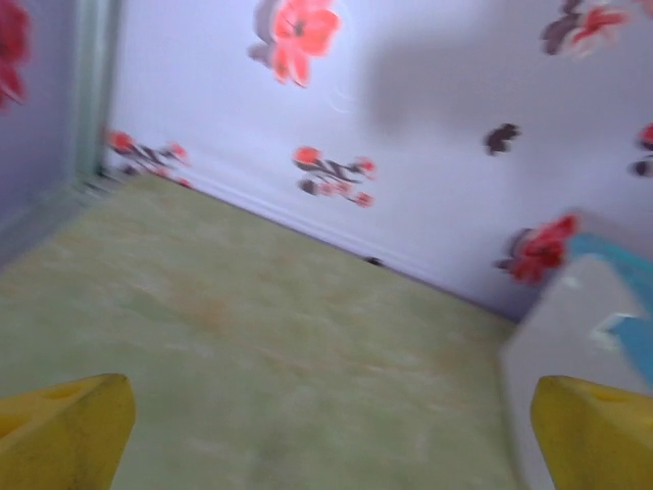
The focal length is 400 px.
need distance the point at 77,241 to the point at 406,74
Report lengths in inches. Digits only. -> 15.3
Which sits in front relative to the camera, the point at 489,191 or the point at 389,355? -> point at 389,355
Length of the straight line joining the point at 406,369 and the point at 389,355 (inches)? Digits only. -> 0.9
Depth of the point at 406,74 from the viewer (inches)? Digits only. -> 17.7
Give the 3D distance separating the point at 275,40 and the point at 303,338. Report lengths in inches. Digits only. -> 12.8
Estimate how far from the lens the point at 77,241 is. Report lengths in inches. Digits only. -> 15.4
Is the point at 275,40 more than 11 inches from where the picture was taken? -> yes
